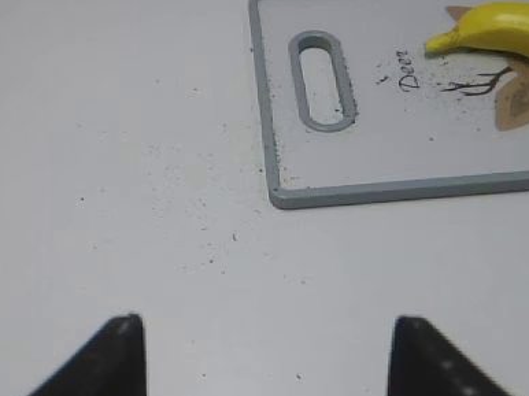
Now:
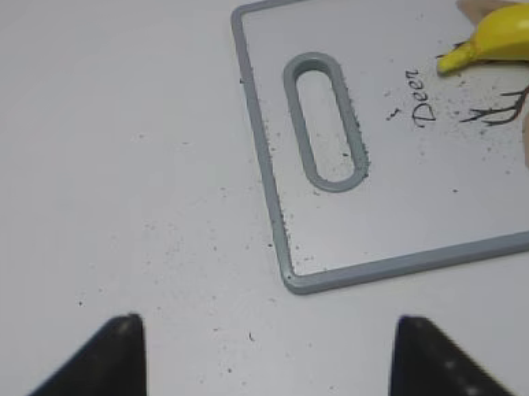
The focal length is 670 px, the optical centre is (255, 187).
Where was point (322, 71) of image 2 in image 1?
[323, 49]
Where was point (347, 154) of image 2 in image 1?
[338, 109]
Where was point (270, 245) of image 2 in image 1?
[261, 170]
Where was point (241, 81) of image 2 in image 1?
[252, 48]
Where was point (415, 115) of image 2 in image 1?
[402, 83]
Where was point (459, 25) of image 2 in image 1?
[446, 22]
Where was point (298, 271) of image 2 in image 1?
[284, 187]
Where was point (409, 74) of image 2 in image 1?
[399, 53]
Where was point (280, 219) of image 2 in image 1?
[273, 148]
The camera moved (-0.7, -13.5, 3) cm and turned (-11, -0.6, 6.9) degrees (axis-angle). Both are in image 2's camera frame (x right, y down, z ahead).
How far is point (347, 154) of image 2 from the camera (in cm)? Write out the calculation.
Same point in image 1: (338, 109)
Lens distortion: small
With the camera's turn undone = (338, 109) rotated by (11, 0.6, -6.9) degrees = (331, -36)
Shift in y = -36 − 154 = -190 px
Pixels from centre = -36 − 187 = -223 px
Depth = (focal length × move down − pixels from centre × move ahead) ÷ shift = (670 × (-13.5) − (-223) × 3) ÷ (-190) = (-9045 − (-669)) ÷ (-190) = -8376 ÷ (-190) = 44.1 cm
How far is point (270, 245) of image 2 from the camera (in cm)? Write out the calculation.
Same point in image 1: (261, 170)
Lens distortion: small
With the camera's turn undone = (261, 170) rotated by (11, 0.6, -6.9) degrees = (258, 38)
Shift in y = 38 − 245 = -207 px
Pixels from centre = 38 − 187 = -149 px
Depth = (focal length × move down − pixels from centre × move ahead) ÷ shift = (670 × (-13.5) − (-149) × 3) ÷ (-207) = (-9045 − (-447)) ÷ (-207) = -8598 ÷ (-207) = 41.5 cm
